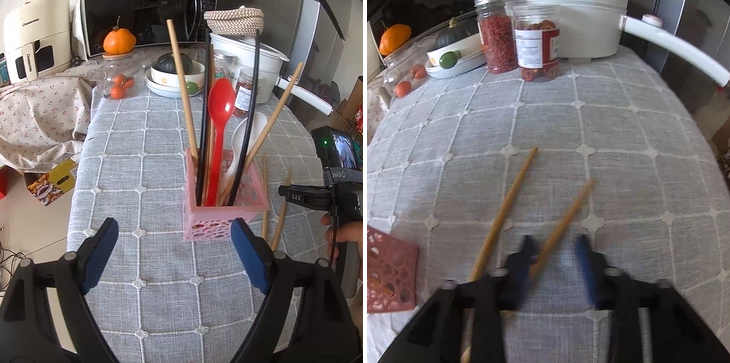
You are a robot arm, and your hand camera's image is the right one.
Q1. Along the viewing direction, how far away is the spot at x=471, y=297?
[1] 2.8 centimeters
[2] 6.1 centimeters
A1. 2

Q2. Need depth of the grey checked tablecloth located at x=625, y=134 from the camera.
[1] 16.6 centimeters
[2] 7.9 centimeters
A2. 1

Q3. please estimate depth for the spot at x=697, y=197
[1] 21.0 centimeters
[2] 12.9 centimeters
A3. 2

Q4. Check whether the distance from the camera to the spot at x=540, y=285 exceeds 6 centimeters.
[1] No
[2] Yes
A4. 2

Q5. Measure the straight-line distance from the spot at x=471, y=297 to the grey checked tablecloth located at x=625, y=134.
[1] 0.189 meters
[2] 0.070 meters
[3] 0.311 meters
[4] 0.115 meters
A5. 1

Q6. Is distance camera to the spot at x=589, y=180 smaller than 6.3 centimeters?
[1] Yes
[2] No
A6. 2

